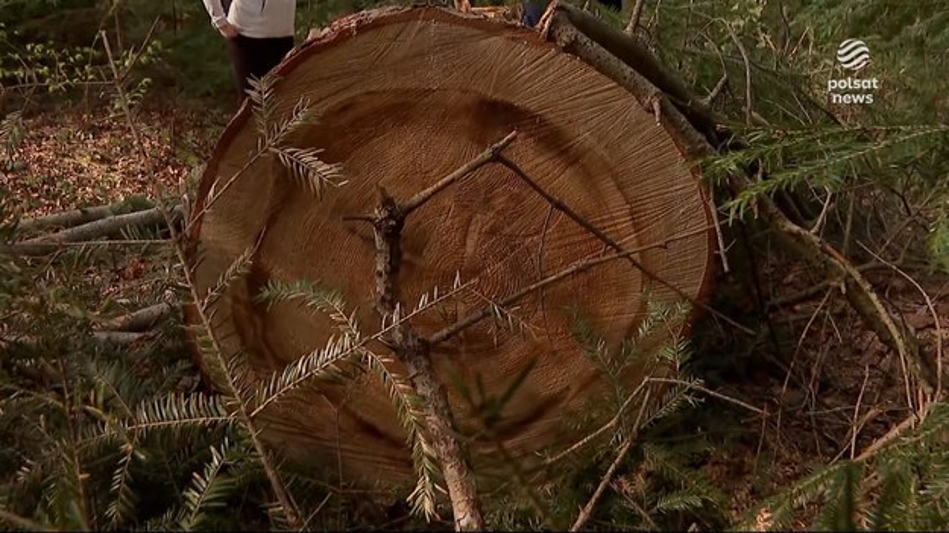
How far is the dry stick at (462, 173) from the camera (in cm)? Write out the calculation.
Edges: (401, 212), (519, 134)
Physical size ≈ 33.2 cm
Size in pixels = √((519 - 401)² + (212 - 134)²) = 141 px
Focal length ≈ 940 px
Distance from the camera = focal length × physical size / size in pixels = 940 × 33.2 / 141 = 221.3 cm
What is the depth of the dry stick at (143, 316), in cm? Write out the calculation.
Edges: (101, 329), (177, 305)
Physical size ≈ 25.1 cm
Size in pixels = √((177 - 101)² + (329 - 305)²) = 80 px
Distance from the camera = focal length × physical size / size in pixels = 940 × 25.1 / 80 = 294.9 cm
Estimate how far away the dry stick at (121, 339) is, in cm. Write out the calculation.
Edges: (92, 333), (150, 336)
Physical size ≈ 17.3 cm
Size in pixels = √((150 - 92)² + (336 - 333)²) = 58 px
Distance from the camera = focal length × physical size / size in pixels = 940 × 17.3 / 58 = 280.4 cm
